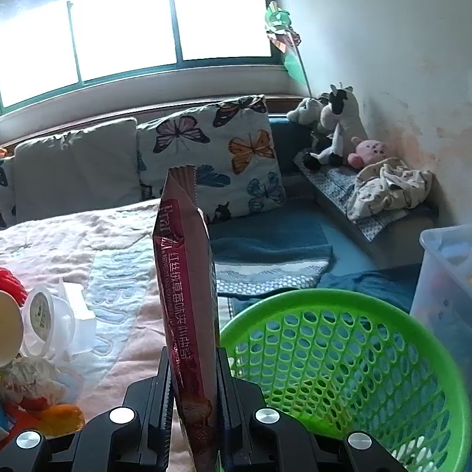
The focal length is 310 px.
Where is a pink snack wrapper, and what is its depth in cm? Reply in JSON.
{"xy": [188, 307], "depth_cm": 8.8}
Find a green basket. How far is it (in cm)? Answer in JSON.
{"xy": [438, 356], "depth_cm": 23.4}
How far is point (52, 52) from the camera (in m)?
1.54
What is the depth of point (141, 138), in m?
1.12
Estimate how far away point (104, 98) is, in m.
1.68
